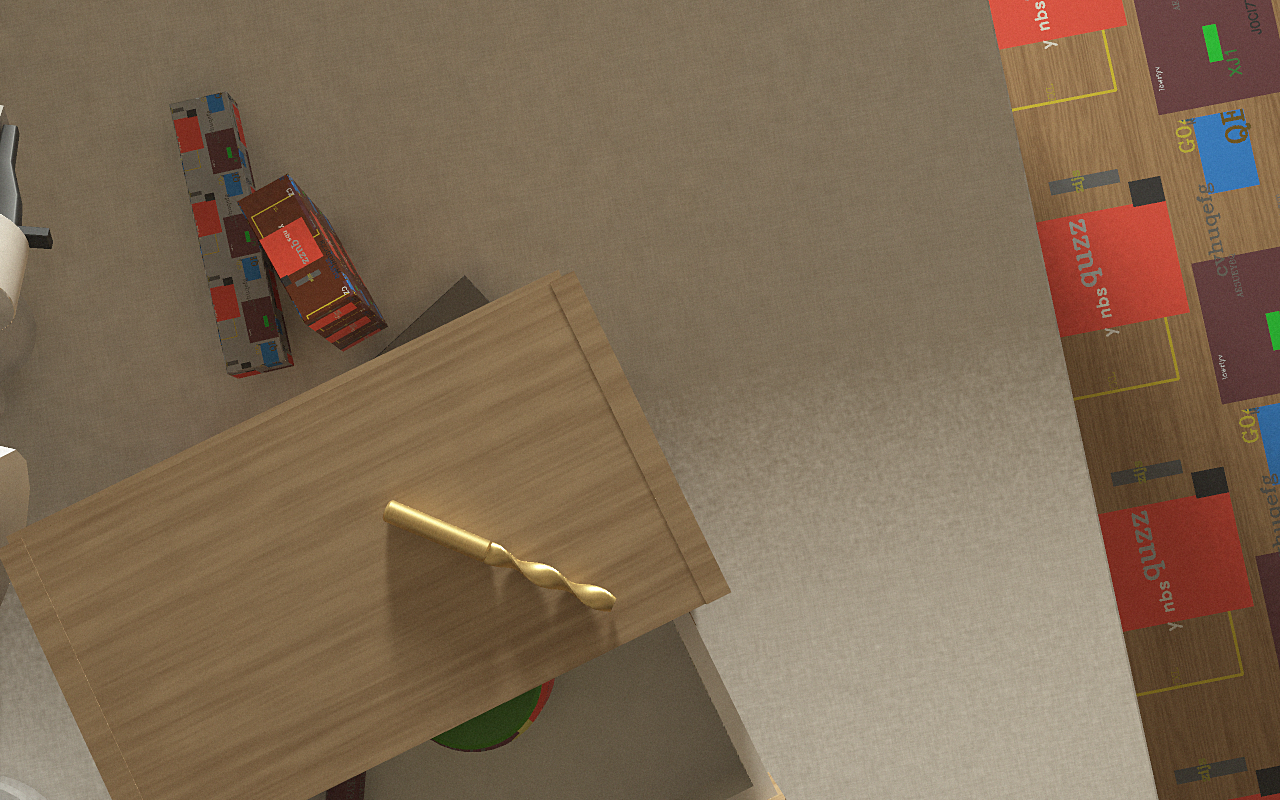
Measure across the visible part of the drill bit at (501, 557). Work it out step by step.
Actual size: about 10.5 cm
Opposite edges: (385, 509), (613, 604)
Size in pixels = sqrt((613 - 385)^2 + (604 - 509)^2) = 247 px
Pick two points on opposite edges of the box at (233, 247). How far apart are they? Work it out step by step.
Actual size: about 21.0 cm
Opposite edges: (201, 97), (261, 372)
Size in pixels = sqrt((261 - 201)^2 + (372 - 97)^2) = 281 px
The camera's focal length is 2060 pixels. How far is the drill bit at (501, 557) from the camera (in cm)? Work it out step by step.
Distance from the camera = focal length * actual size / size in pixels = 2060 * 10.5 / 247 = 87.6 cm
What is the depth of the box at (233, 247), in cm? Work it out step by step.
Distance from the camera = focal length * actual size / size in pixels = 2060 * 21.0 / 281 = 154.0 cm
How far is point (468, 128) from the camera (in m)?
1.58
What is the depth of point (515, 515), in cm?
88.6
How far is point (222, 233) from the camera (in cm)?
152.7
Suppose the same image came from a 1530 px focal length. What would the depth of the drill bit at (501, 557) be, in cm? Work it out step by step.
Distance from the camera = focal length * actual size / size in pixels = 1530 * 10.5 / 247 = 65.0 cm
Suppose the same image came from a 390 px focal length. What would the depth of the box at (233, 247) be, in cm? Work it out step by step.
Distance from the camera = focal length * actual size / size in pixels = 390 * 21.0 / 281 = 29.1 cm
